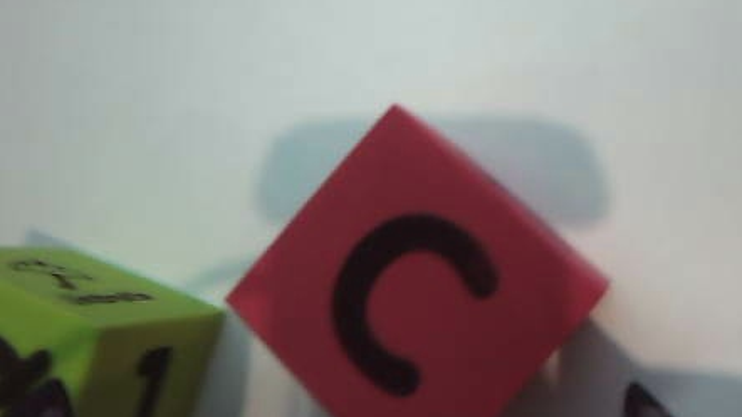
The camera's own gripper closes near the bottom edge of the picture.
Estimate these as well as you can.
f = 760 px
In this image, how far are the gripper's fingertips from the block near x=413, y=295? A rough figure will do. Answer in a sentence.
From the fingertips, the distance to the block near x=413, y=295 comes to 4 cm.
